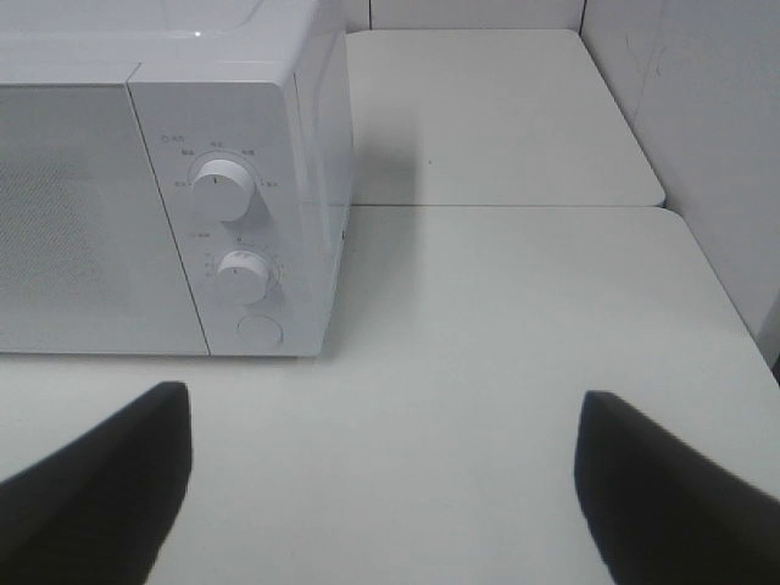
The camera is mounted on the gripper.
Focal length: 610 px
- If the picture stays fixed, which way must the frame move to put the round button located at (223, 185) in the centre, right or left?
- left
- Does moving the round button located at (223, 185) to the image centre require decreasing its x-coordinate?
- no
